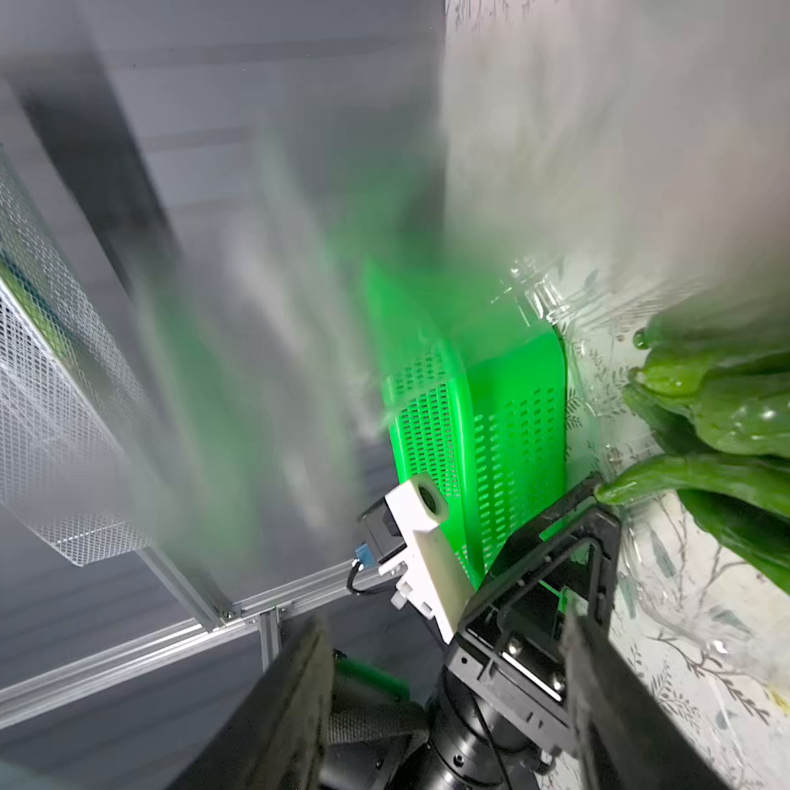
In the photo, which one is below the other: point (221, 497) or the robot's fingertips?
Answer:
the robot's fingertips
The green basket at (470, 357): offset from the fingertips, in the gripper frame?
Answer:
right: 0.9 centimetres, down: 2.3 centimetres, forward: 19.8 centimetres
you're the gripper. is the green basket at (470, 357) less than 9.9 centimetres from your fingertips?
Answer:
no
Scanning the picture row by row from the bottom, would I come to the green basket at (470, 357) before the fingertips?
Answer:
no
